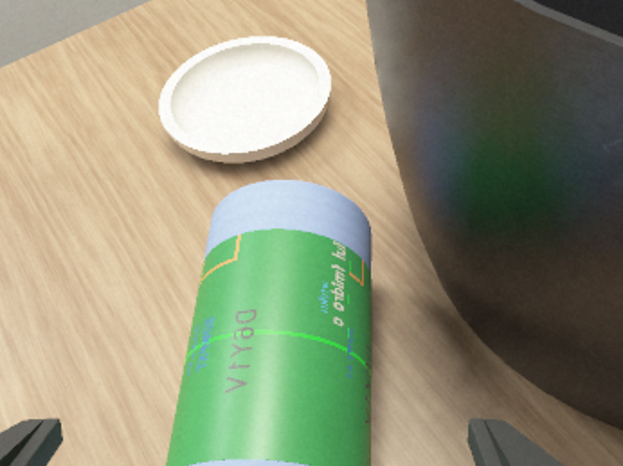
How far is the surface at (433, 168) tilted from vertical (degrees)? 4°
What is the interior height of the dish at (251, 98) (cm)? 0.7 cm
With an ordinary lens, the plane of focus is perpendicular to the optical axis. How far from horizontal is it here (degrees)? 39°
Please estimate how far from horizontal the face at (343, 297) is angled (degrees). 50°
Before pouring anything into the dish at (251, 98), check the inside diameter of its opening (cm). 5.3 cm
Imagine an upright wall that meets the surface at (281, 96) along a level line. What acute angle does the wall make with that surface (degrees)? 90°
